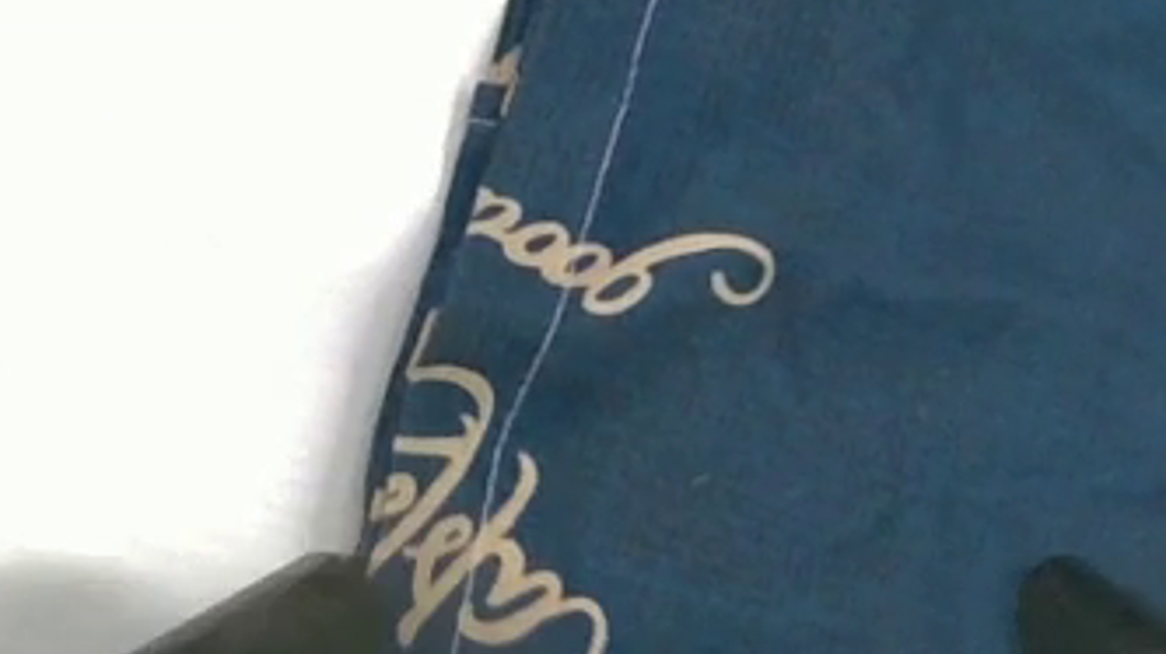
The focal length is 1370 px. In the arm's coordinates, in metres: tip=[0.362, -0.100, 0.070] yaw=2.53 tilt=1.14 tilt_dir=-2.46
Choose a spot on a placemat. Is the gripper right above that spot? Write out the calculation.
Placemat: pixel (985, 278)
Where the gripper would land: (513, 609)
Error right in the picture ~ 0.089 m
Error up in the picture ~ 0.061 m
Picture right, in the arm's axes = (cos(yaw), sin(yaw)) = (cos(2.53), sin(2.53)) = (-0.819, 0.574)
Picture up, in the arm's axes = (-sin(yaw), cos(yaw)) = (-0.574, -0.819)
Move = error right * picture right + error up * picture up = 0.089 * (-0.819, 0.574) + 0.061 * (-0.574, -0.819) = (-0.108, 0.001) m
New position = tip + move = (0.362, -0.100) + (-0.108, 0.001) = (0.254, -0.099) m
Distance to move = sqrt((-0.108)**2 + 0.001**2) = 0.108 m
Lined up (within 0.02 m)? 0.108 >= 0.02, so no
